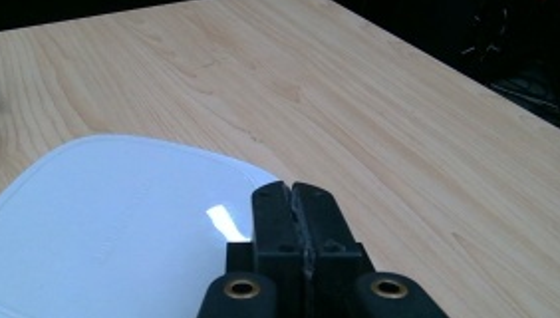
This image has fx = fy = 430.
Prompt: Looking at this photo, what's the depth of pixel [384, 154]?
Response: 34.2cm, roughly.

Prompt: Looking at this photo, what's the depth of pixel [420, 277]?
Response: Somewhere near 25.4cm.

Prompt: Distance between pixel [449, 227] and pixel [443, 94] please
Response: Looks like 17.6cm.

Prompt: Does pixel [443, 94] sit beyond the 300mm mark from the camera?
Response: yes

